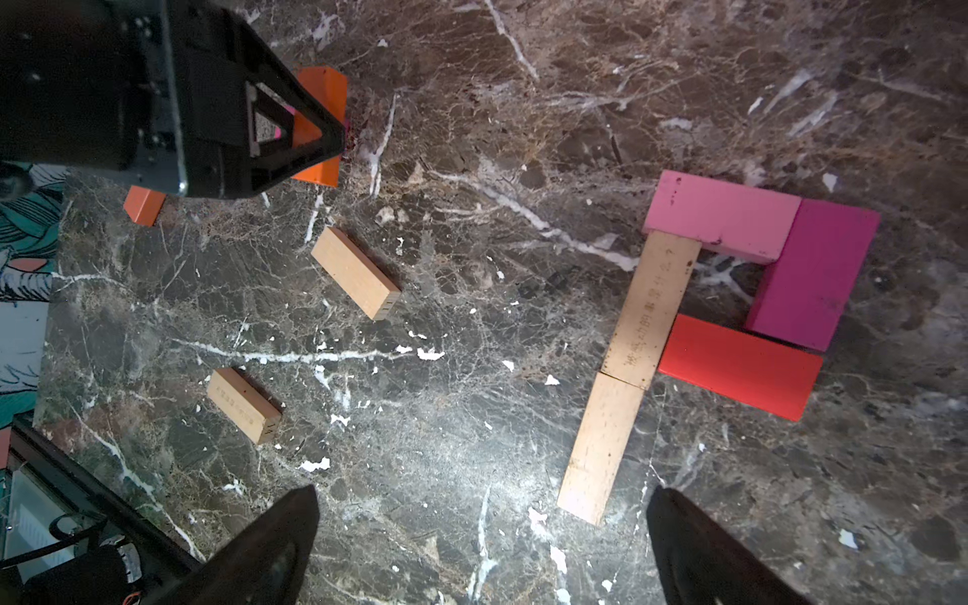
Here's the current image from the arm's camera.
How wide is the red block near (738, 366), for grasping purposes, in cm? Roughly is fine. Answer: 3 cm
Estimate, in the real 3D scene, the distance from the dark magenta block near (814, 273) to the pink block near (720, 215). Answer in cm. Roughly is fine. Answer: 4 cm
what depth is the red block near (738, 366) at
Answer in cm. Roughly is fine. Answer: 16 cm
